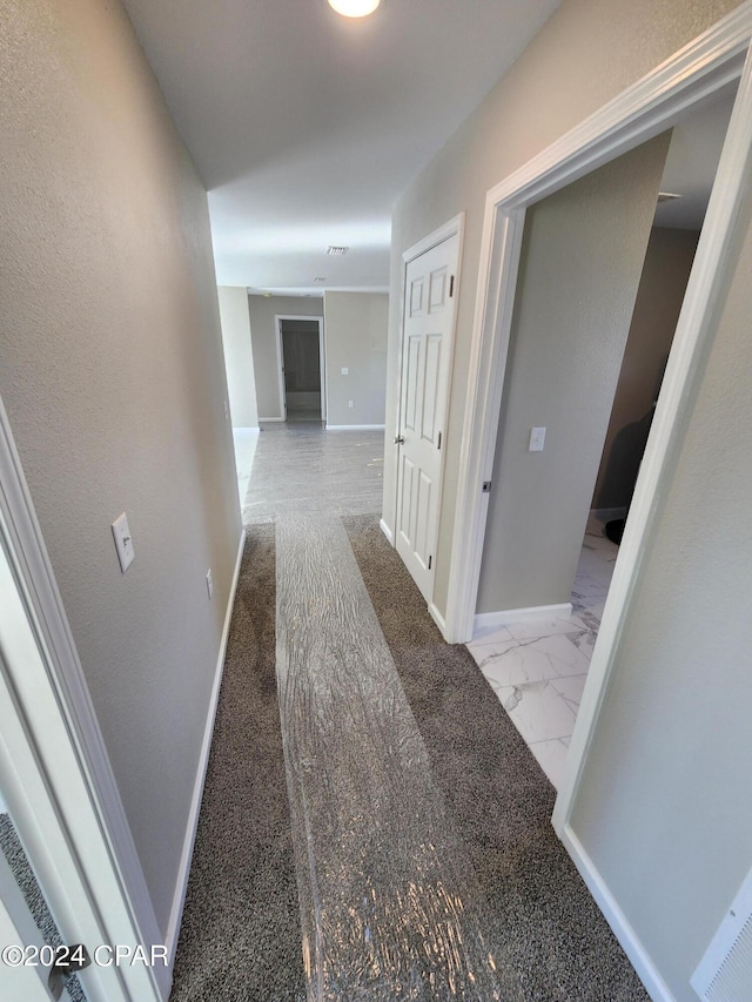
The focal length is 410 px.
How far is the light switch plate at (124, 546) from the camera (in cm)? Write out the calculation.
Edges: (117, 517), (128, 569)
Physical span ≈ 12.5 cm
Span in pixels = √((128 - 117)² + (569 - 517)²) = 53 px
Depth = focal length × physical span / span in pixels = 410 × 12.5 / 53 = 96.7 cm
